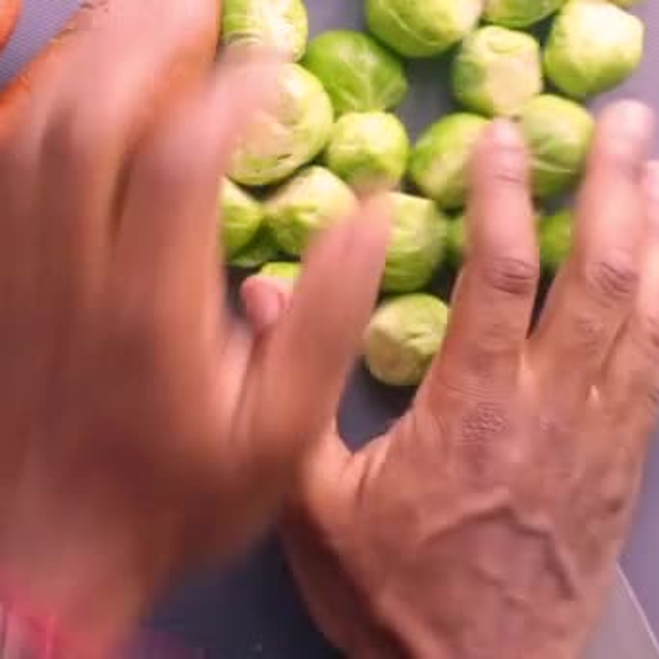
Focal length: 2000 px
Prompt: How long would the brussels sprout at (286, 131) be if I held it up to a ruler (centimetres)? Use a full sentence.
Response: Measured end to end, the brussels sprout at (286, 131) is approximately 3.8cm.

